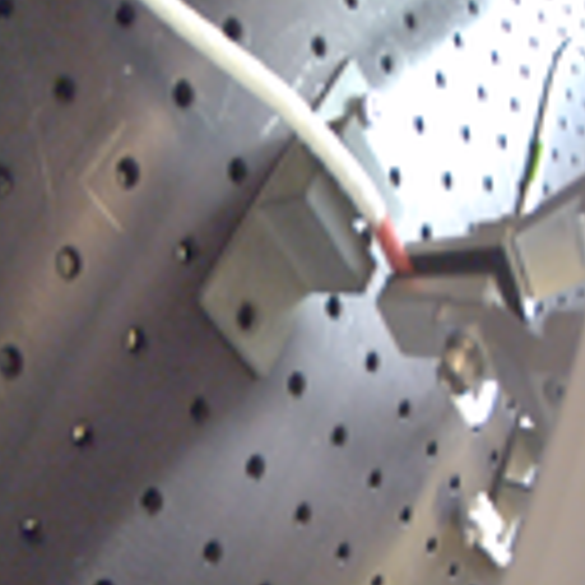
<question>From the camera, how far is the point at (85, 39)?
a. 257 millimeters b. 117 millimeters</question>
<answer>b. 117 millimeters</answer>
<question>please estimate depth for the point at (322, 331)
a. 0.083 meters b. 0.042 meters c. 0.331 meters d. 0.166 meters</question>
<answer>d. 0.166 meters</answer>
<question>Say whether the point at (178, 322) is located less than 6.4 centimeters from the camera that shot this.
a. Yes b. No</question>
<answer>b. No</answer>
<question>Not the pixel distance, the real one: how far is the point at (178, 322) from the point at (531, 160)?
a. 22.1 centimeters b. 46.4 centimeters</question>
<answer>a. 22.1 centimeters</answer>
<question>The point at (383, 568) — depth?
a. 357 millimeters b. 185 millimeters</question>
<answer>b. 185 millimeters</answer>
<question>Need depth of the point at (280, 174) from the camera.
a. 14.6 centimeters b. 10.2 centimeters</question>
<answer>a. 14.6 centimeters</answer>
